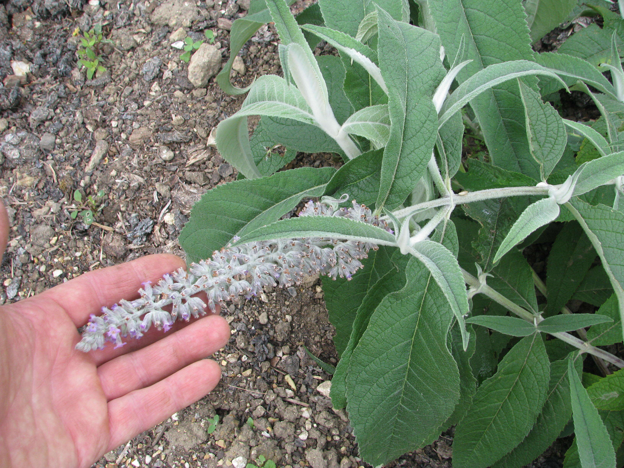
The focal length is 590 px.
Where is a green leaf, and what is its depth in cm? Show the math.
Pixel: (408, 105)
Endpoints: (402, 202), (410, 26)
Size in pixels = sqrt((410 - 402)^2 + (202 - 26)^2) = 176 px
Physical size ≈ 9.0 cm
Depth = focal length * physical size / size in pixels = 590 * 9.0 / 176 = 30.2 cm
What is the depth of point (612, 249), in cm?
29.6
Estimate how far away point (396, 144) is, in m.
0.30
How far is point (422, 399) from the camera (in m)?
0.32
